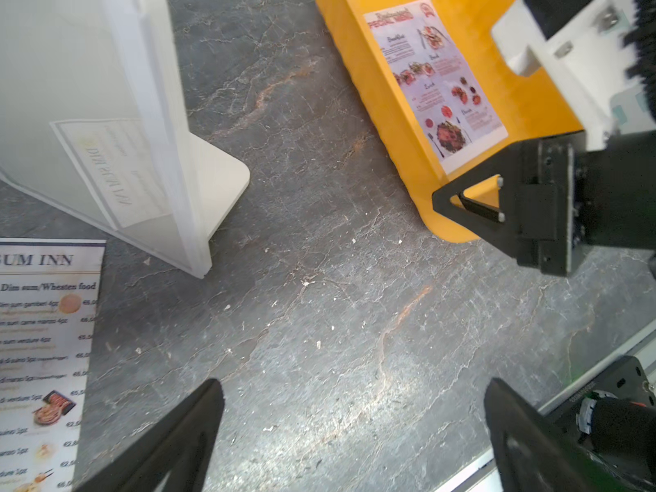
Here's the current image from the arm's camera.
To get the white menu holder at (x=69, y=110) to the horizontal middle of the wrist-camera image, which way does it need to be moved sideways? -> Right.
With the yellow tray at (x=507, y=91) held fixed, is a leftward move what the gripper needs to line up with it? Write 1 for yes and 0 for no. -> 0
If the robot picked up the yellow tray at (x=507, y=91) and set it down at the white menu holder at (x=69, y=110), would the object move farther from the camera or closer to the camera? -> Closer.
